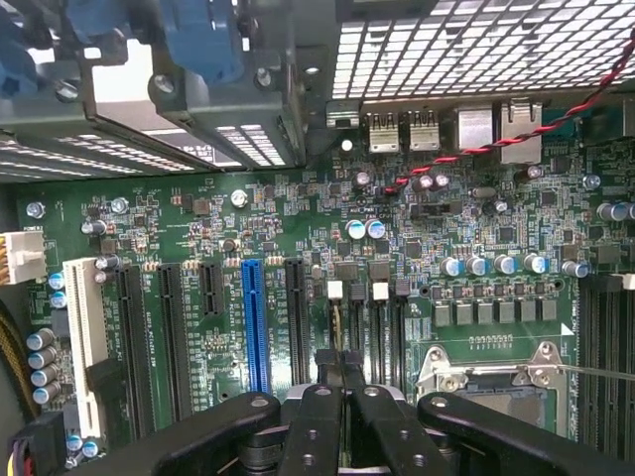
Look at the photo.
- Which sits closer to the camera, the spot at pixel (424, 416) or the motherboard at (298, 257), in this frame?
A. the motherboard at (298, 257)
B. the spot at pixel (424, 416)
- B
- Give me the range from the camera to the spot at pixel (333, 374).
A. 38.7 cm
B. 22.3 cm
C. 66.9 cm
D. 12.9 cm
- D
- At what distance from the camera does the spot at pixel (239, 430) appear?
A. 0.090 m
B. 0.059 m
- A
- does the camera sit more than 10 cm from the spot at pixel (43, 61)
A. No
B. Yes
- A
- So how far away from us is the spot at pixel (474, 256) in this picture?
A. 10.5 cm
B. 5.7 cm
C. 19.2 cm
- C
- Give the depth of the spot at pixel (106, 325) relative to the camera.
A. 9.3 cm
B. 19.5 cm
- B
